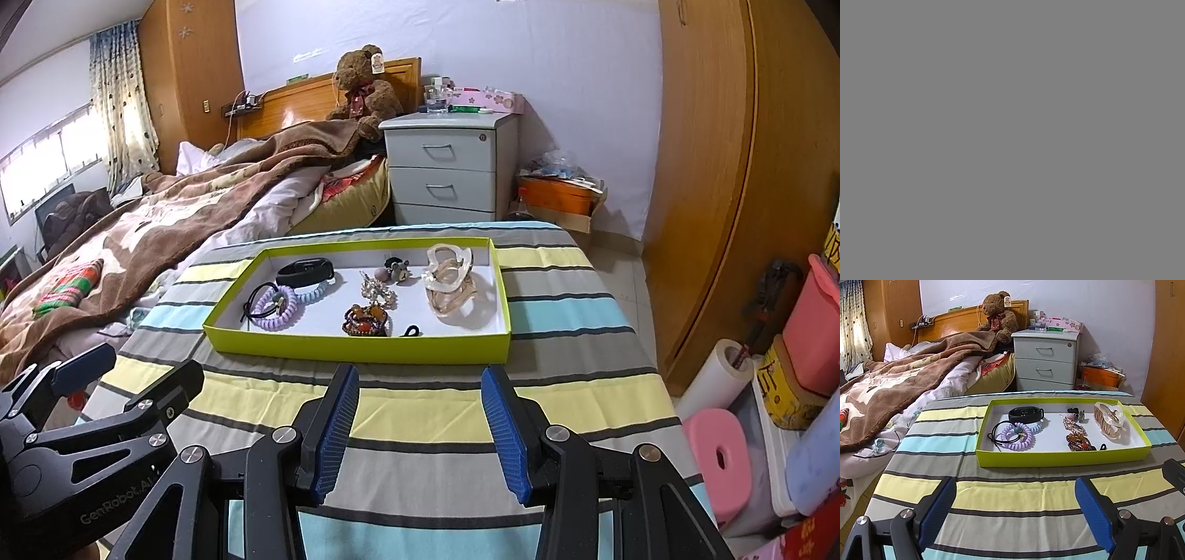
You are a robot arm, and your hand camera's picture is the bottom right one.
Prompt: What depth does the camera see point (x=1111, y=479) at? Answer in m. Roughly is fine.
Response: 0.21 m

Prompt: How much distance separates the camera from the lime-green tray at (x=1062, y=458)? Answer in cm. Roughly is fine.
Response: 22 cm

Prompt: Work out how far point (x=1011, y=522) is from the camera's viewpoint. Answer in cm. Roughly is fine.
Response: 17 cm

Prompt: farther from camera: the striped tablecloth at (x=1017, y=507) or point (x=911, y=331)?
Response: point (x=911, y=331)

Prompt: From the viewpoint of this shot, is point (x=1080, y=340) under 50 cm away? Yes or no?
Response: no

